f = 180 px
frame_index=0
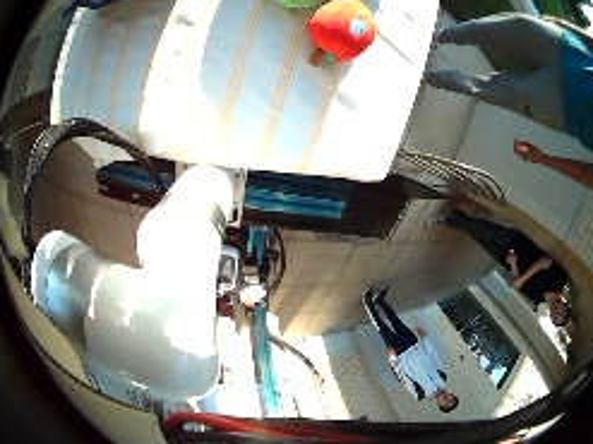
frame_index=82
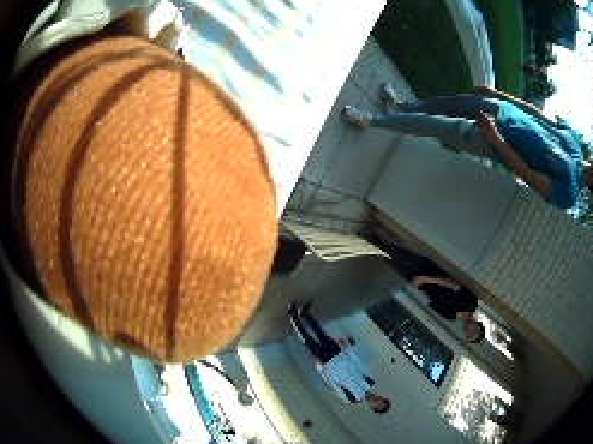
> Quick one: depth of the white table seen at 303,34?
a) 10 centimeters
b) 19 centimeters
b
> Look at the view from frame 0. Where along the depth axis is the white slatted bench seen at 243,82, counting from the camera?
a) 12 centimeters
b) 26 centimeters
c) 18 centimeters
c
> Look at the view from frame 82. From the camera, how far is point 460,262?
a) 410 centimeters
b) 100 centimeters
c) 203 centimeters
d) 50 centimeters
b
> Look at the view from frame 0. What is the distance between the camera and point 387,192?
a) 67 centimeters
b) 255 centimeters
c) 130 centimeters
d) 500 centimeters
a
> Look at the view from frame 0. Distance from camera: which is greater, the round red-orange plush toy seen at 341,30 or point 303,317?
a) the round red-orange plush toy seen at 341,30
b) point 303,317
b
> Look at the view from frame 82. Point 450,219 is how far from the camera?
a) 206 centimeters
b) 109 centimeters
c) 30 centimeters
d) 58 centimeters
b
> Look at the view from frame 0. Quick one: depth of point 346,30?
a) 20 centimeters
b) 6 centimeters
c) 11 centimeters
c
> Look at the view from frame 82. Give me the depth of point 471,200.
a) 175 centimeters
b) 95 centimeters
b
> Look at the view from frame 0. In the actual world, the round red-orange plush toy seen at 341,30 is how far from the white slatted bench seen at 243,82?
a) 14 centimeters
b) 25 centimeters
a
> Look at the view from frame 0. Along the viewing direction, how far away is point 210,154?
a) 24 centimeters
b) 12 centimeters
a
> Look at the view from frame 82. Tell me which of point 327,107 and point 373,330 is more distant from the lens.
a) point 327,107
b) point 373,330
b
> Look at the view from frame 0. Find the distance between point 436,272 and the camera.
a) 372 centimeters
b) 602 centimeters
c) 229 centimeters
c
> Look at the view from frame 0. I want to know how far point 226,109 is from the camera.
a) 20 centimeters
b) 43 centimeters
a
